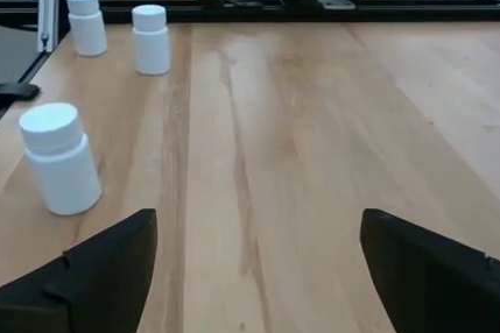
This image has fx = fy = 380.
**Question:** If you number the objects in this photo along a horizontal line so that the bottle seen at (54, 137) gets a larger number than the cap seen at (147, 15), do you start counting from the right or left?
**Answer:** Right.

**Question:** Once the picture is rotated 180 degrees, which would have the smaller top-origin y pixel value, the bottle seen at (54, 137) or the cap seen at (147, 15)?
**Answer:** The bottle.

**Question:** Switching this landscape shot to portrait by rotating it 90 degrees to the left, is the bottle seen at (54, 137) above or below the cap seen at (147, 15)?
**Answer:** Below.

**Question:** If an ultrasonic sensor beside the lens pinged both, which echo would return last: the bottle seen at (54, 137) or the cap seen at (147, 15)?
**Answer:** The cap.

